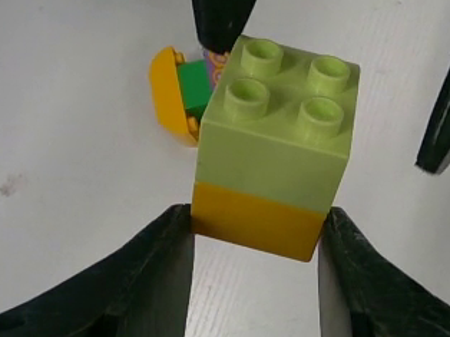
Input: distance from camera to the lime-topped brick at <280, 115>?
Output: 11.9 centimetres
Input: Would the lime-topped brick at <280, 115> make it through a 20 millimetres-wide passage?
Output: nope
